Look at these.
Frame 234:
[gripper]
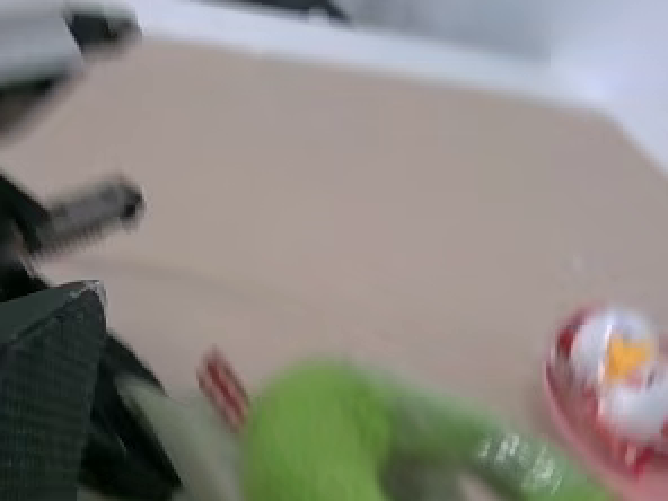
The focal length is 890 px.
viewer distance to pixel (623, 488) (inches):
17.6
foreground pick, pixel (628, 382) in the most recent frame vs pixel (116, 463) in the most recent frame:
pixel (116, 463) in the most recent frame
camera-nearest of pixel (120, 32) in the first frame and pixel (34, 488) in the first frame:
pixel (34, 488) in the first frame
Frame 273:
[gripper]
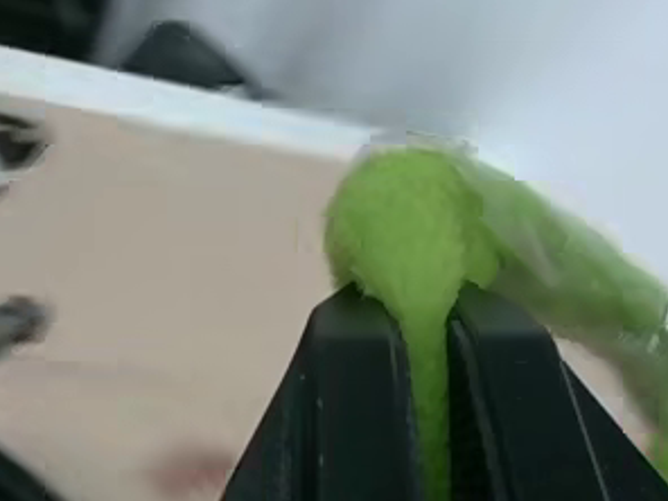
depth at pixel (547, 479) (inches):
2.6
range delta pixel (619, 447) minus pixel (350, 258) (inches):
-0.8
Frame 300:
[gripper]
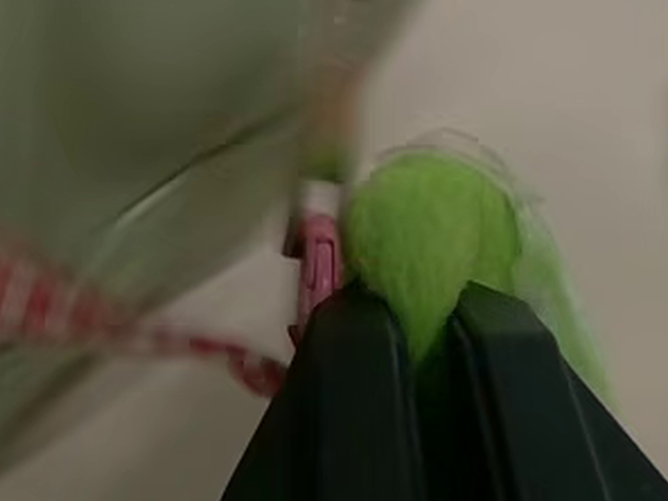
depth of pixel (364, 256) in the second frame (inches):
3.5
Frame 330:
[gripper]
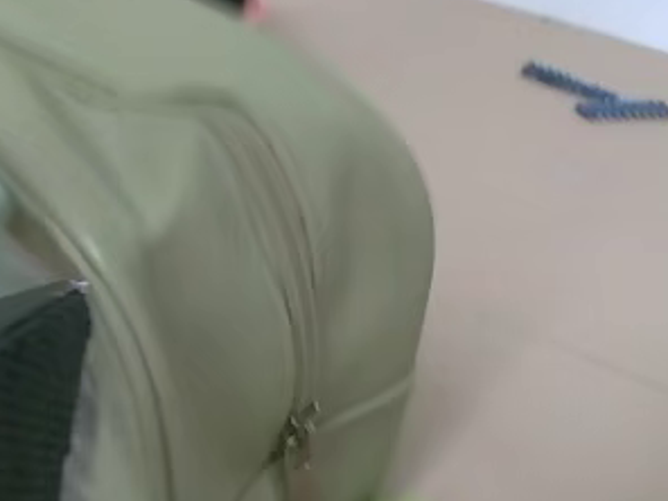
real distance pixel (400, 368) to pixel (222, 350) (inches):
2.9
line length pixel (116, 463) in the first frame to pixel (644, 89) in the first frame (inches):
29.4
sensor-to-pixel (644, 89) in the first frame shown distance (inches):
33.3
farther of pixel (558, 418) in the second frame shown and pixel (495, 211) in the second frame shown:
pixel (495, 211) in the second frame shown
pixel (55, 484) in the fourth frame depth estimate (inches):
3.6
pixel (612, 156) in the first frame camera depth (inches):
33.8
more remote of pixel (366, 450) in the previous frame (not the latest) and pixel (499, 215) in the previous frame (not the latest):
pixel (499, 215) in the previous frame (not the latest)
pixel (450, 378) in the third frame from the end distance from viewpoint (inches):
3.2
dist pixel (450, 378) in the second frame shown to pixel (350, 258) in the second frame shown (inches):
0.7
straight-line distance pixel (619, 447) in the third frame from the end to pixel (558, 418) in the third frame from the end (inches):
0.2
